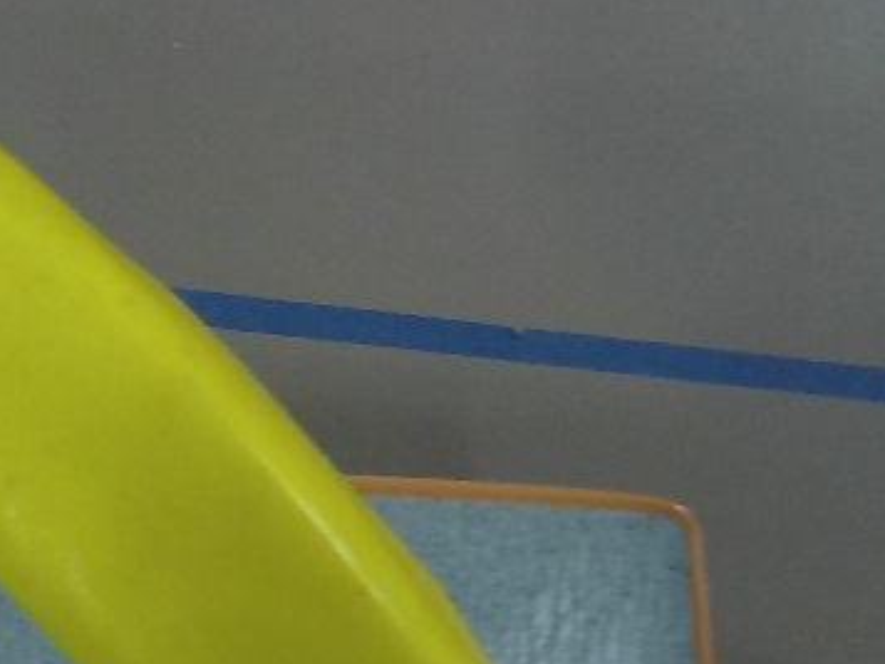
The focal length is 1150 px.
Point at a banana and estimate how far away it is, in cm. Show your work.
Location: (21, 377)
Edges: (54, 640), (305, 438)
Span in pixels = sqrt((305 - 54)^2 + (640 - 438)^2) = 322 px
Physical span ≈ 3.6 cm
Distance from the camera = focal length * physical span / span in pixels = 1150 * 3.6 / 322 = 12.9 cm
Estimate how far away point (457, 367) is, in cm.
32.1
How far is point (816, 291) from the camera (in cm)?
33.4
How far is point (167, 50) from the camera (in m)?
0.328
